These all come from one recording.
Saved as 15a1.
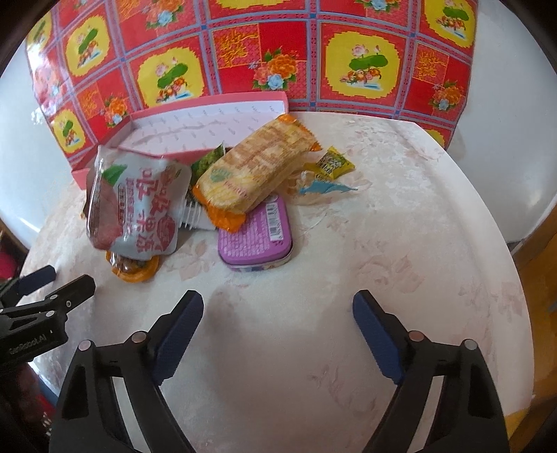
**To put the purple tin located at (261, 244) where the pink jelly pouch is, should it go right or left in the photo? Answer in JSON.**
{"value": "left"}

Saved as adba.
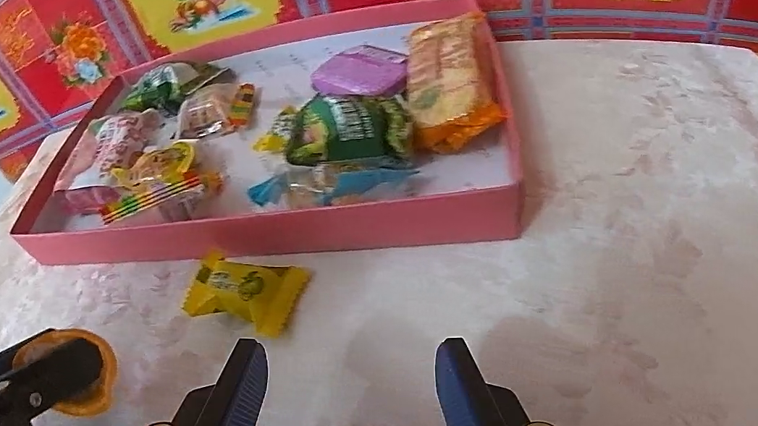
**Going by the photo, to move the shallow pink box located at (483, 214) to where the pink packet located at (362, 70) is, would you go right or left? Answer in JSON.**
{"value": "left"}

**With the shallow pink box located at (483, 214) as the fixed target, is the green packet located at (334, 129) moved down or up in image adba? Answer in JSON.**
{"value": "down"}

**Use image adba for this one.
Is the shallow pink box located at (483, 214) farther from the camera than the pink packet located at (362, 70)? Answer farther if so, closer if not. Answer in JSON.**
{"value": "closer"}

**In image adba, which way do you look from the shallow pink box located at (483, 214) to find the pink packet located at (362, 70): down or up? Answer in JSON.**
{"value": "up"}

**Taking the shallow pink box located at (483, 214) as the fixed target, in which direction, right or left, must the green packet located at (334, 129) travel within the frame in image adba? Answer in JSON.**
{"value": "right"}

